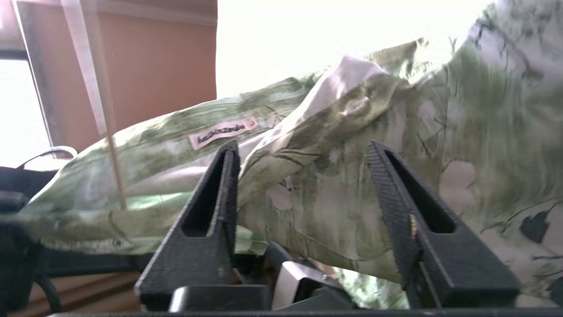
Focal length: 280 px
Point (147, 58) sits 125.1 centimeters from the camera.
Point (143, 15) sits 119.4 centimeters from the camera.
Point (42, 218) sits 17.9 centimeters from the camera.
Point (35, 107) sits 112.9 centimeters from the camera.
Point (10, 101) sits 109.5 centimeters from the camera.
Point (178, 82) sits 135.8 centimeters from the camera.
